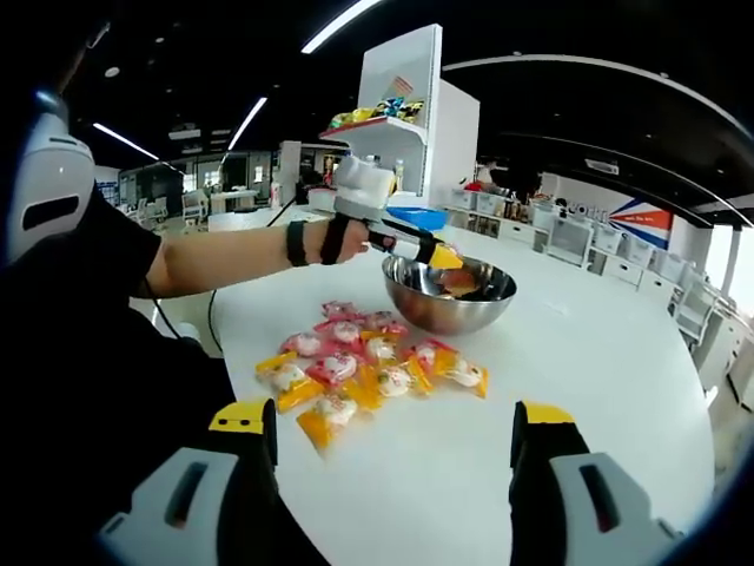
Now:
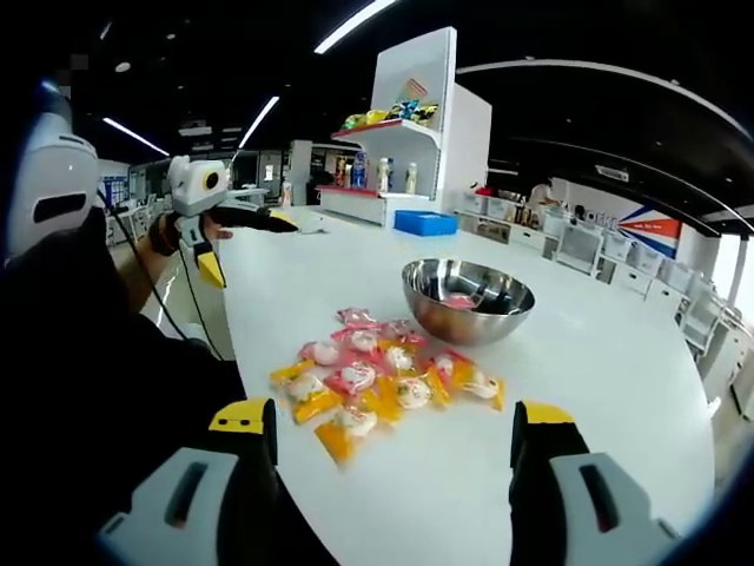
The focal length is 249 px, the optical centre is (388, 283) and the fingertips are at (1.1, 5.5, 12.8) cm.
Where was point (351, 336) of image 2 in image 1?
[334, 328]
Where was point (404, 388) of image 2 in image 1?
[384, 376]
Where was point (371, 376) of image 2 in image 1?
[352, 365]
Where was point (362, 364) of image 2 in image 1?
[343, 354]
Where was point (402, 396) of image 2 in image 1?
[382, 384]
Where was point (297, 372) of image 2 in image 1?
[280, 362]
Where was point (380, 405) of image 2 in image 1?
[361, 394]
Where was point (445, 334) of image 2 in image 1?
[428, 324]
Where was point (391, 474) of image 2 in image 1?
[371, 461]
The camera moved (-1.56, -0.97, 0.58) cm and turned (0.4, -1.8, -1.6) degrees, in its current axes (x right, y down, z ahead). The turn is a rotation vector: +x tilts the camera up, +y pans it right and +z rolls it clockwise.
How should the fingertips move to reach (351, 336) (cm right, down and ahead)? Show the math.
Same point in image 1: (334, 328)
Lens distortion: too large to triangulate
Depth by eye ≈ 31.6 cm
Right of the camera ≈ -4.8 cm
Down from the camera ≈ 6.9 cm
Offset = (right, down, depth) − fingertips = (-4.8, 6.9, 31.6) − (1.1, 5.5, 12.8) = (-5.9, 1.4, 18.8) cm
Would closing now pinch that exact spot? no
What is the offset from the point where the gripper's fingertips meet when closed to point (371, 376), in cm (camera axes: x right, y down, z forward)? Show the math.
Same point in image 1: (352, 365)
Lens distortion: too large to triangulate
Depth by eye ≈ 25.5 cm
Right of the camera ≈ -1.8 cm
Down from the camera ≈ 10.0 cm
Offset = (right, down, depth) − fingertips = (-1.8, 10.0, 25.5) − (1.1, 5.5, 12.8) = (-2.9, 4.5, 12.7) cm
Would closing now pinch that exact spot? no
